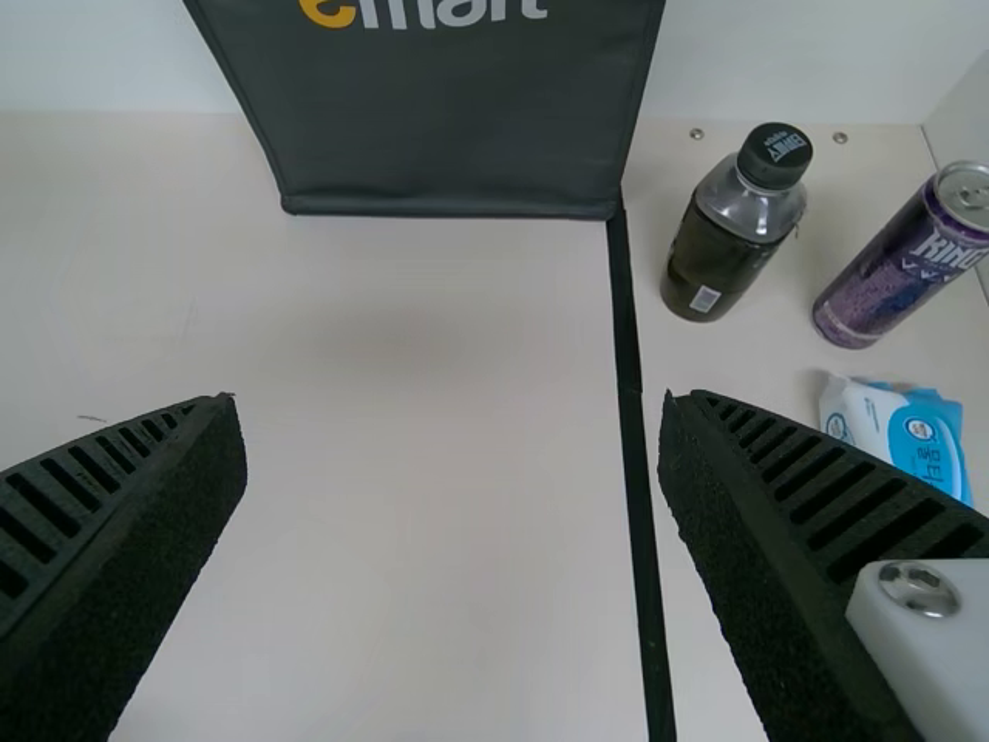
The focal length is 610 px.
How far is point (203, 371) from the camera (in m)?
0.478
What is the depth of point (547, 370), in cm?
48.7
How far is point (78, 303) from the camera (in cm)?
50.2
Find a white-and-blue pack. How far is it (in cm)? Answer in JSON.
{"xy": [907, 425], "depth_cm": 42.3}
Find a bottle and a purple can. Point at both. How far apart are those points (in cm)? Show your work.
Bottle: pixel (750, 201), depth ≈ 39.1 cm
Purple can: pixel (935, 238), depth ≈ 37.7 cm
Offset in the image plane ≈ 11.5 cm
Depth offset = 39.1 − 37.7 = 1.4 cm
Total distance = √(offset in the image plane² + depth offset²) = √(11.5² + 1.4²) = 11.6 cm
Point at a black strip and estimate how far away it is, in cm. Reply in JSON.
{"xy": [623, 305], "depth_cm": 51.4}
